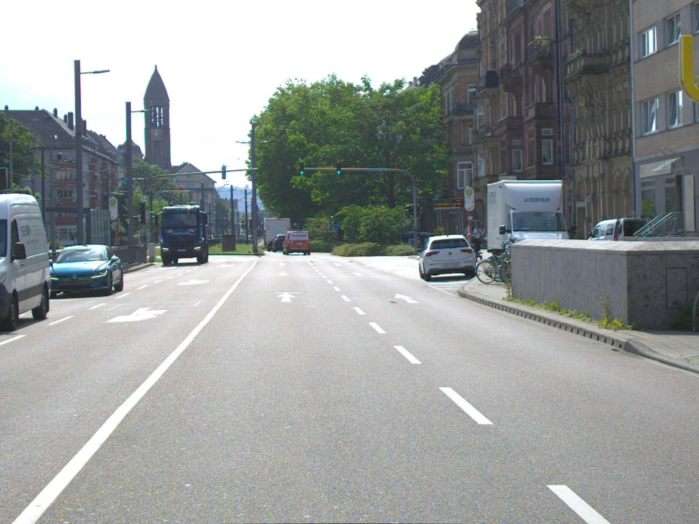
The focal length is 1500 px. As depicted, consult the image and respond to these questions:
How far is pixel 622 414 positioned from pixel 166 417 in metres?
4.04

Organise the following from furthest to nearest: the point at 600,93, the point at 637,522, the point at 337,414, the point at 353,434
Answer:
the point at 600,93 > the point at 337,414 > the point at 353,434 > the point at 637,522

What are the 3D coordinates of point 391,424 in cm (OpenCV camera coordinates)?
(35, 134, 1243)

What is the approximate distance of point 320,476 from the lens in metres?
9.73

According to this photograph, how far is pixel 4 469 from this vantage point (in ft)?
33.4

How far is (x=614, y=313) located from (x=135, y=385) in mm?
11163

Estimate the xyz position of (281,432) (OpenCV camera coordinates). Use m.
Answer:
(-0.54, 1.34, 11.87)

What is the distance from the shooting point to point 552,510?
854 centimetres

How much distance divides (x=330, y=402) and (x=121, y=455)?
381 centimetres

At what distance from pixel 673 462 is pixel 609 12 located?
6632cm

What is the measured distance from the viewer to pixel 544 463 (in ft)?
34.0

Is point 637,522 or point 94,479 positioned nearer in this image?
point 637,522

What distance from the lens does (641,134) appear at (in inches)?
2760

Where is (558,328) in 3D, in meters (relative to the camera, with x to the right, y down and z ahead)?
(3.70, 1.17, 26.58)

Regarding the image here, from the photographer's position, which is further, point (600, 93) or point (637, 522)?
point (600, 93)

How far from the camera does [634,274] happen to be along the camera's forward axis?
2358cm

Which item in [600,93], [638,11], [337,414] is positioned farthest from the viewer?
[600,93]

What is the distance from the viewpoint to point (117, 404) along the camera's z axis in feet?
46.2

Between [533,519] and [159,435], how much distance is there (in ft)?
13.8

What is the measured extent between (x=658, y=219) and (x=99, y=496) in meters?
57.4

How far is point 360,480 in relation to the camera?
959 centimetres

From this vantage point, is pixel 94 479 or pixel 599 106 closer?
pixel 94 479

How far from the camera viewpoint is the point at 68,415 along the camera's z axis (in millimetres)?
13426
